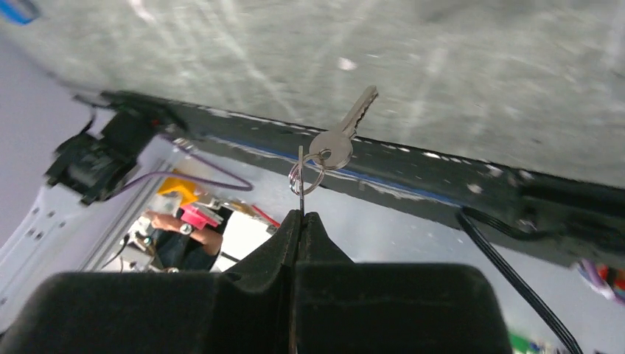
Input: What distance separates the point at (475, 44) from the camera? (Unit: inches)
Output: Approximately 5.4 inches.
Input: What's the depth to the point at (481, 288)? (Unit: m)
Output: Approximately 0.032 meters.
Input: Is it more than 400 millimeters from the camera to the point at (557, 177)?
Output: No.
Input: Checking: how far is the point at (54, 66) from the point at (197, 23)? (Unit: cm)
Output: Approximately 50.5 centimeters.
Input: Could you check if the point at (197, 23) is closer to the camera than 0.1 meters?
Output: No.
